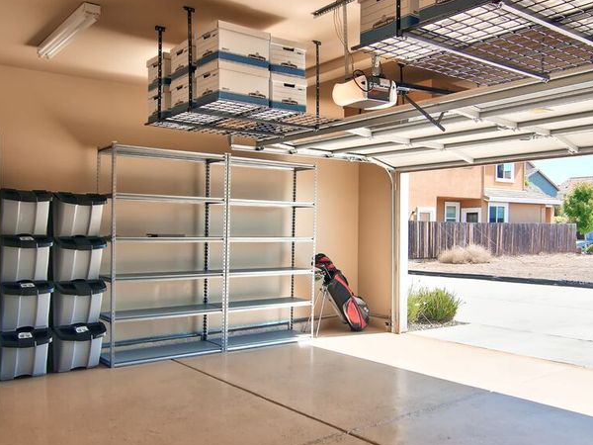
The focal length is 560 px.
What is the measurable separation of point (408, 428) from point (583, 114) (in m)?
2.89

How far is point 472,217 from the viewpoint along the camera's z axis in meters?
17.8

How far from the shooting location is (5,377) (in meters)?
5.28

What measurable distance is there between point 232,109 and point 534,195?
18.6 metres

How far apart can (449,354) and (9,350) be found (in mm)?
4596

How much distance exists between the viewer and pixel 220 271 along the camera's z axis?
6.72m

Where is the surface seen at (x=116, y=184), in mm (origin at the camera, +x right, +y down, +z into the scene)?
(-1983, -422, 6211)

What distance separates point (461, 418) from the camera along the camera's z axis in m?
4.25

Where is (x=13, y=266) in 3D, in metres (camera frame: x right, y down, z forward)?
(-2.68, 0.41, 5.39)

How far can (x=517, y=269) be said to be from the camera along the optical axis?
52.0ft

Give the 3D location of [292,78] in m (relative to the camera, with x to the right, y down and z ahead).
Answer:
(-0.03, -1.16, 4.49)

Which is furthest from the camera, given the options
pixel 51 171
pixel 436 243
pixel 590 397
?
pixel 436 243

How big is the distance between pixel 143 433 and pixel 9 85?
392 cm

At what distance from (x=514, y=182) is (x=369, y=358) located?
1613cm

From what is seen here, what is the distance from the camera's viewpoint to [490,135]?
18.2 ft

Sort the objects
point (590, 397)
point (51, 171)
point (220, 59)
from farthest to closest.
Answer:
point (51, 171) > point (590, 397) > point (220, 59)

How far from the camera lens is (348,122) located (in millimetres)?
5399

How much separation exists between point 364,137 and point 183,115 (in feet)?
6.95

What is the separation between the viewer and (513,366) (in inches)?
232

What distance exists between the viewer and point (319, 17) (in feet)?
14.5

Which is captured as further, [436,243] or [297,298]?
[436,243]

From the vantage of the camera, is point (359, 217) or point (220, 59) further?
point (359, 217)

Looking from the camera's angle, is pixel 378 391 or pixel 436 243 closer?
pixel 378 391
